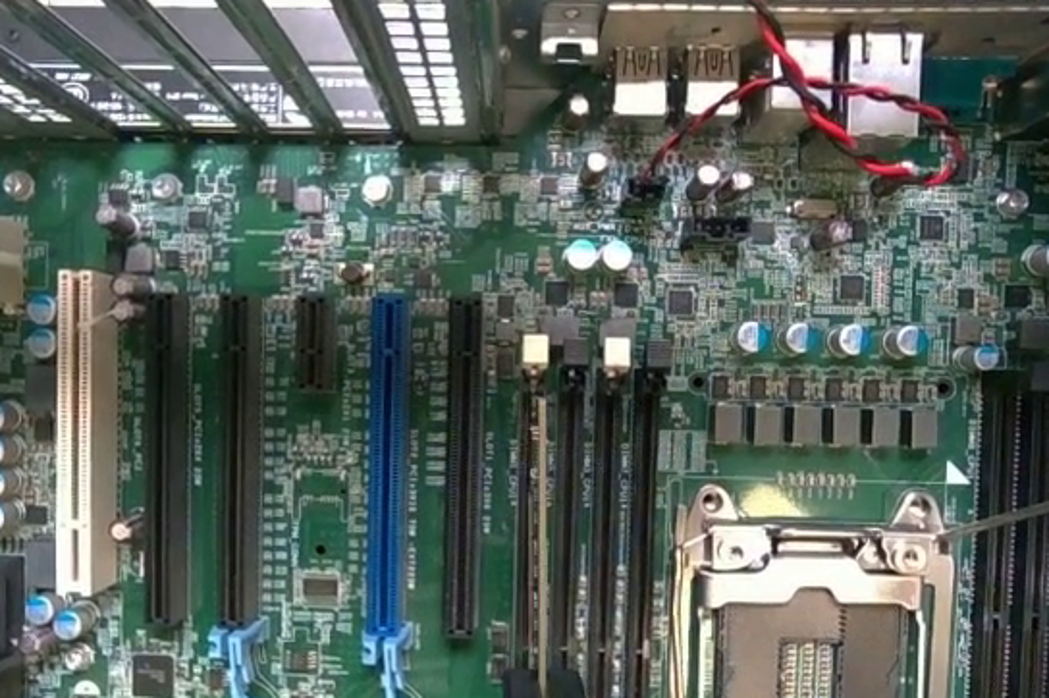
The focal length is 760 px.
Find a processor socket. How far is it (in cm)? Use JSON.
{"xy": [824, 621], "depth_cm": 20.6}
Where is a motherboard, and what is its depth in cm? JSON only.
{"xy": [369, 429], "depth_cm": 21.0}
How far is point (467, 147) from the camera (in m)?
0.207
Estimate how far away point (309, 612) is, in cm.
21.2
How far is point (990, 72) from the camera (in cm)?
19.3
